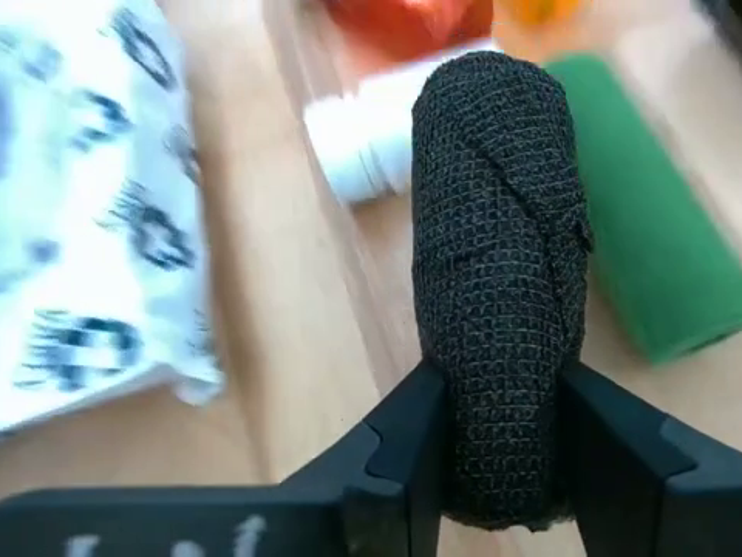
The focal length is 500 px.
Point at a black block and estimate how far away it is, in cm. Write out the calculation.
Pixel: (492, 263)
Edges: (498, 53), (507, 526)
Size in pixels = √((507 − 498)² + (526 − 53)²) = 473 px
Physical size ≈ 9.9 cm
Distance = focal length × physical size ÷ size in pixels = 500 × 9.9 ÷ 473 = 10.5 cm
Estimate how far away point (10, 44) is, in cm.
17.6
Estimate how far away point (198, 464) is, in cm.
16.5
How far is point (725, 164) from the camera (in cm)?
18.5
